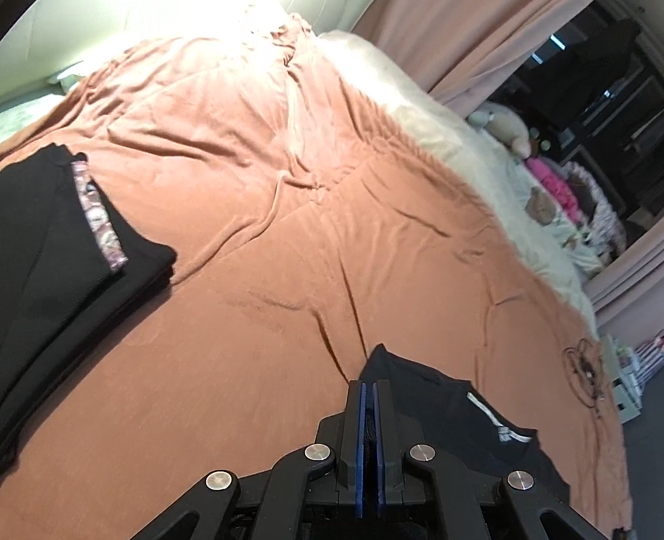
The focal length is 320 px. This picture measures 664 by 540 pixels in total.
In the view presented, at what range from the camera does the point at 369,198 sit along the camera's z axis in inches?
25.35

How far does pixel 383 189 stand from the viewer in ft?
2.32

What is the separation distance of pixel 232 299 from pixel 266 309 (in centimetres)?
4.0

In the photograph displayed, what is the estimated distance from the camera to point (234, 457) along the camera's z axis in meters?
0.22

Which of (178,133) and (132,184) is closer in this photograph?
(132,184)

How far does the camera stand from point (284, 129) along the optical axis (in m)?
0.58

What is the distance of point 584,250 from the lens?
134.5cm

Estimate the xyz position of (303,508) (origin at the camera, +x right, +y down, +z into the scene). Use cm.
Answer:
(-0.8, 5.2, 5.6)

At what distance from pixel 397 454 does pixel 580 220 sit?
190.1cm

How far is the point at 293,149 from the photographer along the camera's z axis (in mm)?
585

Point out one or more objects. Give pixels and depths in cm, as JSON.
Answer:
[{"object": "orange-brown bedspread", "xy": [271, 238], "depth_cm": 42.0}, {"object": "black garment", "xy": [446, 403], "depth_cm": 37.5}]

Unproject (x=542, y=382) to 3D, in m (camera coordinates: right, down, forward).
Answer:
(0.460, 0.237, 0.552)

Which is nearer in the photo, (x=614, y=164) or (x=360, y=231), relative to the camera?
(x=360, y=231)

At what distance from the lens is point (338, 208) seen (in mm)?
561

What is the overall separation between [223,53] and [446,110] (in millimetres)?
925

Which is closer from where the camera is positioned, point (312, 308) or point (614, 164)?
point (312, 308)

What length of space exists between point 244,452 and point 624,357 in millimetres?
1919

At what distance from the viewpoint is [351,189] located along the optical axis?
632 mm
